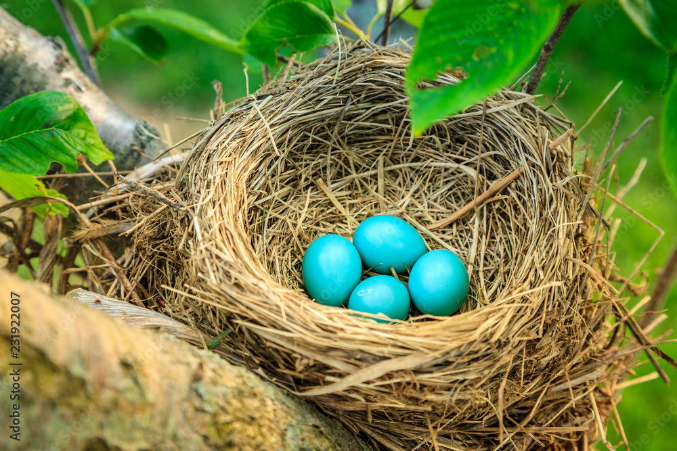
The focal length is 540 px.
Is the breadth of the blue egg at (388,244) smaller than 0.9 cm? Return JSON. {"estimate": false}
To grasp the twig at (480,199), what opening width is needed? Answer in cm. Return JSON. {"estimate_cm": 0.3}
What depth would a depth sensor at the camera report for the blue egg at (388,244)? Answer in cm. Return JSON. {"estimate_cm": 20.9}
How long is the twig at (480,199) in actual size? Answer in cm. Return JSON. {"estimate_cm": 4.3}
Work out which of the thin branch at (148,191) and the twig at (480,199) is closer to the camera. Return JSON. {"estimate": "thin branch"}
